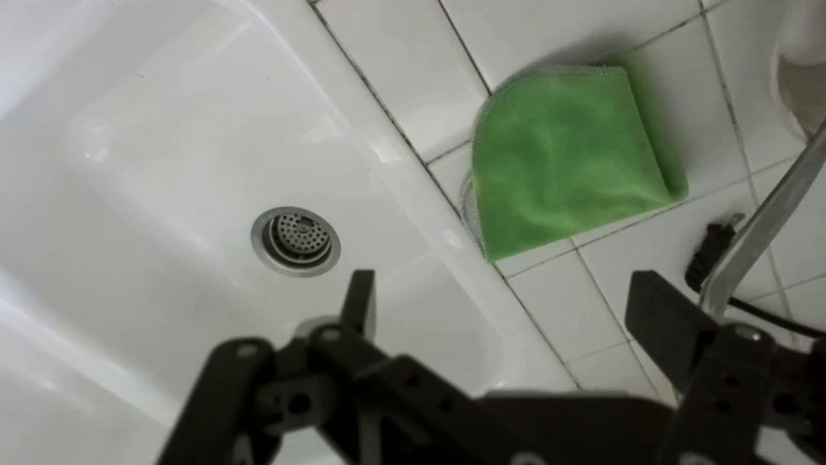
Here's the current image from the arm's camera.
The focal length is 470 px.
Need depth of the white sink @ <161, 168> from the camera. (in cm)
Depth: 52.2 centimeters.
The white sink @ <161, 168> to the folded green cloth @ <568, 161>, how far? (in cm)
Just about 44.6 centimeters.
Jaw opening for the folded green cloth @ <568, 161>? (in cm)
Best guess: 10.6 centimeters.
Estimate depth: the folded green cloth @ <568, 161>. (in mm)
Approximately 270 millimeters.
